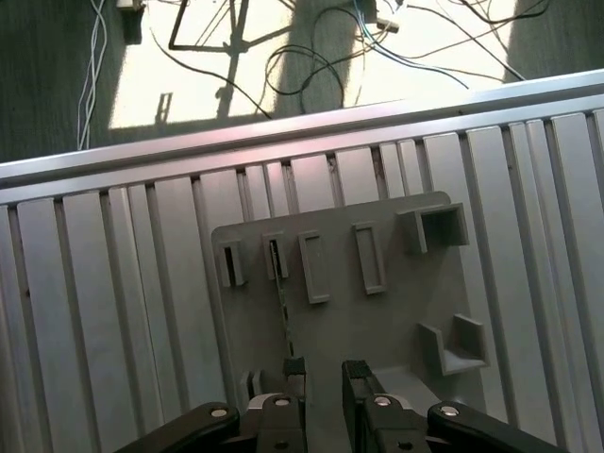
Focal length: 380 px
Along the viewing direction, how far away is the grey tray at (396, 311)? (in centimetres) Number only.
31.5
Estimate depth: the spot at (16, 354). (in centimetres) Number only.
31.4
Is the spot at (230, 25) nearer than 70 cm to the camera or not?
No.
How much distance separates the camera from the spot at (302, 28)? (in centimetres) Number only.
117.3
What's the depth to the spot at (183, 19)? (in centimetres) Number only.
116.6
